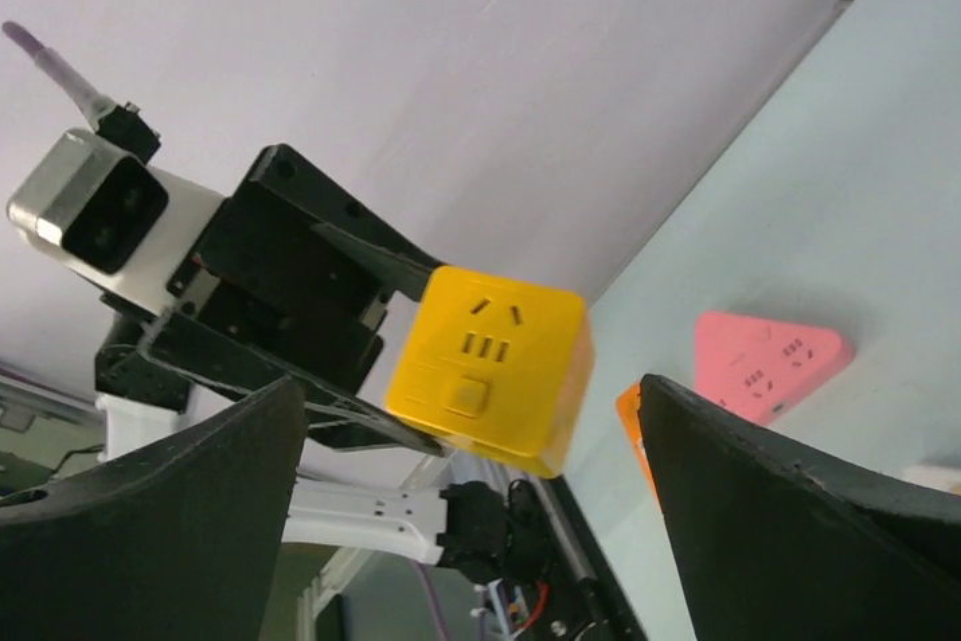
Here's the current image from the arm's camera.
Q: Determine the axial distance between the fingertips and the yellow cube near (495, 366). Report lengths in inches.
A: 1.2in
